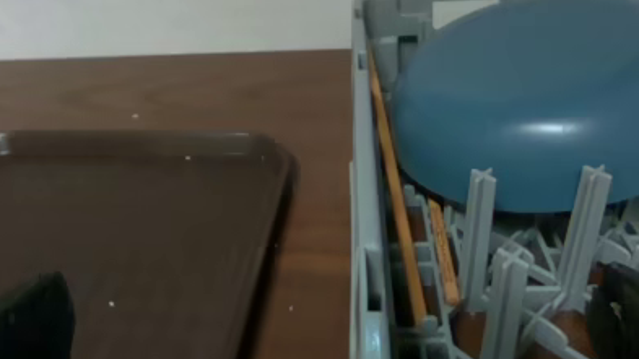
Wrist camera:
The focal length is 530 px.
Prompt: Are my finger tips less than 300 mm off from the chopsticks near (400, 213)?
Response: Yes

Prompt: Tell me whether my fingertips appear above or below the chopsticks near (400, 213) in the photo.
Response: Below

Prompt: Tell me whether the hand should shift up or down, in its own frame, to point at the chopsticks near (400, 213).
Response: Down

